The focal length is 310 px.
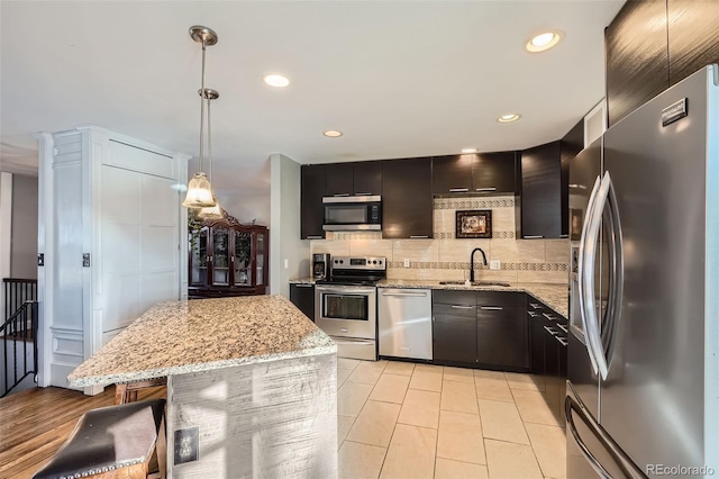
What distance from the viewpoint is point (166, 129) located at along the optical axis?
2.80 meters

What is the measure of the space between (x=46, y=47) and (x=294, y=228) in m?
2.62

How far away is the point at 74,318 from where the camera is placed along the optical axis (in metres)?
2.89

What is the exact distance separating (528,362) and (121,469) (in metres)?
3.30

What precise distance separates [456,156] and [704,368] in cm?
323

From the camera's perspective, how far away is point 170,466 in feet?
3.93

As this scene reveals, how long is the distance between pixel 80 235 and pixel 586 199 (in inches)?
149

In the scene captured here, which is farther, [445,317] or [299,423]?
[445,317]

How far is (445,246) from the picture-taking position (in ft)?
12.9

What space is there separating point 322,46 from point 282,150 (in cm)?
197

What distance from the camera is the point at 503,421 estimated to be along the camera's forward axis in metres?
2.37

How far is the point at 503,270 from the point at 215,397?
340 cm

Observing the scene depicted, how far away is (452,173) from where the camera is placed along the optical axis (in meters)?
3.65

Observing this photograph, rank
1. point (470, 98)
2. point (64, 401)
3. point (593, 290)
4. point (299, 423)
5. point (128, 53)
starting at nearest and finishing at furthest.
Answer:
1. point (593, 290)
2. point (299, 423)
3. point (128, 53)
4. point (470, 98)
5. point (64, 401)

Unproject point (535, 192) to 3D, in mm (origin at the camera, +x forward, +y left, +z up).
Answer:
(3283, -1841, 488)

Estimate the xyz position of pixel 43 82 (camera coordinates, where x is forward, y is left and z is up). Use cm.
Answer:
(196, 198, 98)

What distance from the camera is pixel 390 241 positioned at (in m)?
4.13

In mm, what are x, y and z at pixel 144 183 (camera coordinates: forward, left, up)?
(3229, 2215, 573)

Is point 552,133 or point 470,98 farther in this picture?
point 552,133

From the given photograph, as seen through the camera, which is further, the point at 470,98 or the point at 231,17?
the point at 470,98

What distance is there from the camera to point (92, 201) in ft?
9.13

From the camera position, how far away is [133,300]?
123 inches

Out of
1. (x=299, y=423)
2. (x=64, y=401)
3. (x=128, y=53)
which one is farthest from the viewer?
(x=64, y=401)
